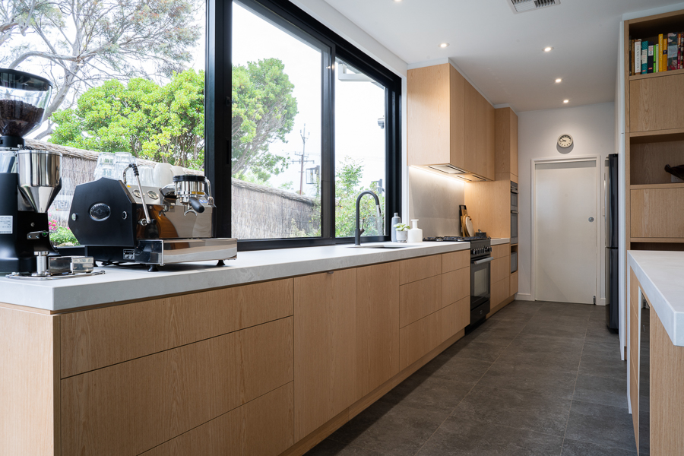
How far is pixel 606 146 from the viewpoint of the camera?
5539mm

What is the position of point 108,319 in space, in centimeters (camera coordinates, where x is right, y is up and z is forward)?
(-58, -23, 110)

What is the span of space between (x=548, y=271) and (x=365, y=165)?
3553 mm

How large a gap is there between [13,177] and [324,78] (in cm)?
233

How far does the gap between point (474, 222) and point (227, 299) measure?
484 cm

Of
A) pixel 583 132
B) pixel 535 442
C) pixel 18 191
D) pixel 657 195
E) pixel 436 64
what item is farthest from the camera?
pixel 583 132

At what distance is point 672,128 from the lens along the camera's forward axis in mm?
2904

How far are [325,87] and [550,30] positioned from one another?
1.86m

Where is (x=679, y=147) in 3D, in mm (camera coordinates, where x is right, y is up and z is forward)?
(2416, 579, 3146)

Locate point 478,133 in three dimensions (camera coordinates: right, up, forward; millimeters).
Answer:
(1512, 1048, 4875)

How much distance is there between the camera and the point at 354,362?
7.29 ft

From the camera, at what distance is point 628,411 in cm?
236

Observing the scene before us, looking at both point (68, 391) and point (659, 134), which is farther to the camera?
point (659, 134)

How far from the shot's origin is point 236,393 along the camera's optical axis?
58.2 inches

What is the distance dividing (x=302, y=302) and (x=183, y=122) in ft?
3.50

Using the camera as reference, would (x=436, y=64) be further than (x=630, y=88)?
Yes

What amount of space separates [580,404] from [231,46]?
2764 mm

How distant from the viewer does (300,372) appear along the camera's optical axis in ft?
5.96

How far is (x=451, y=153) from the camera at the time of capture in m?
3.99

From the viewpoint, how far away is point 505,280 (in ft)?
17.5

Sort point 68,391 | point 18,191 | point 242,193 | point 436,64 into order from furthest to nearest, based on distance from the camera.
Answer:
point 436,64 → point 242,193 → point 18,191 → point 68,391

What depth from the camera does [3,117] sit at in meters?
1.22

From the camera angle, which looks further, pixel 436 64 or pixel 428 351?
pixel 436 64
